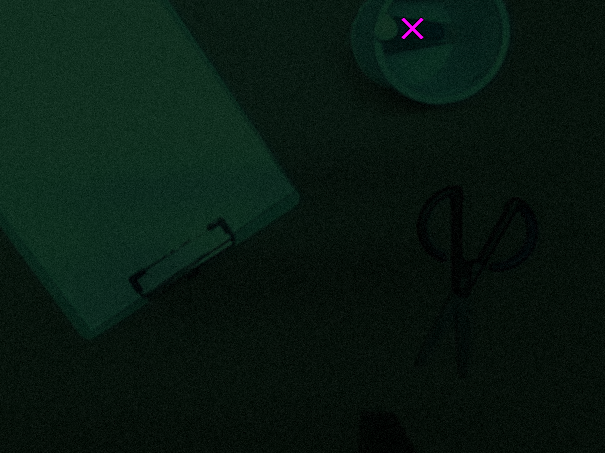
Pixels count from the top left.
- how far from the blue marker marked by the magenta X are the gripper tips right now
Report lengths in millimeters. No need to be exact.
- 381 mm, roughly.
